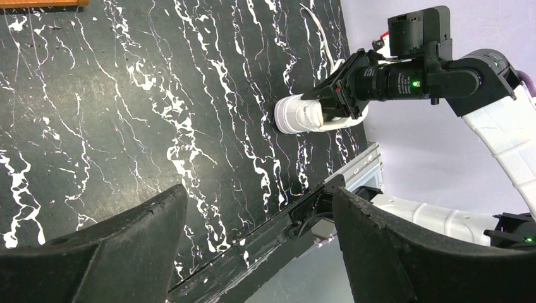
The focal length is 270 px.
[INFO] side offset from the jaws to the white sneaker seen at 298,113: Right by 6.9 cm.
[INFO] remaining stroke from the fingertips to the white sneaker seen at 298,113: 30.4 cm.
